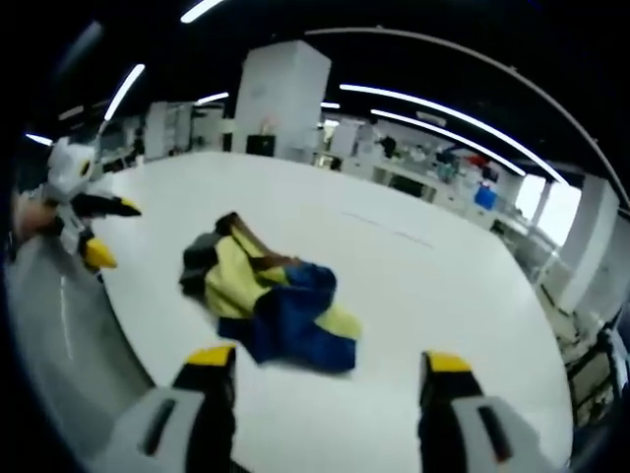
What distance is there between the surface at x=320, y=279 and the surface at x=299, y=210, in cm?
35.3 centimetres

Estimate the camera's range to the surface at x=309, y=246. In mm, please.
397 millimetres

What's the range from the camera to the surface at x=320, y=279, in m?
0.235 metres

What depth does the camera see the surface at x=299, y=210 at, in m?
0.548 metres

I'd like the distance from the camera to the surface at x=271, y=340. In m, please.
0.193 metres

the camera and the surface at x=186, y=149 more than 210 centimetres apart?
yes

